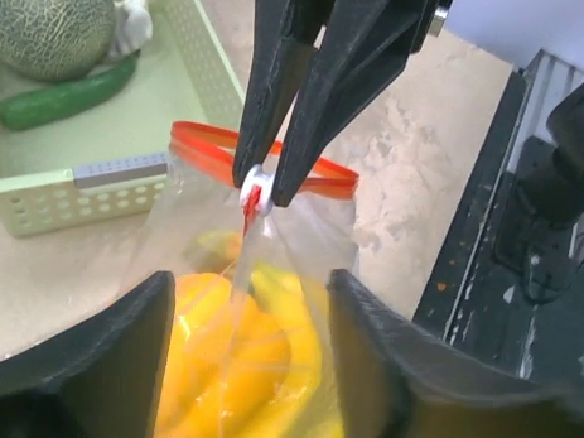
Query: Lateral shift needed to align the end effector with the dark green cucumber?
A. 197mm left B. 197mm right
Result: A
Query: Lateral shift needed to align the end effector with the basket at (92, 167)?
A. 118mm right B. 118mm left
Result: B
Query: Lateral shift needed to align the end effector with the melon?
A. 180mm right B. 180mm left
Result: B
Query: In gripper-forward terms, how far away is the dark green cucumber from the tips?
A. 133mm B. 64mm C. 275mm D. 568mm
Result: C
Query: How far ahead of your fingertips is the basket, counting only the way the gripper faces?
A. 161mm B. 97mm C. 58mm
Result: A
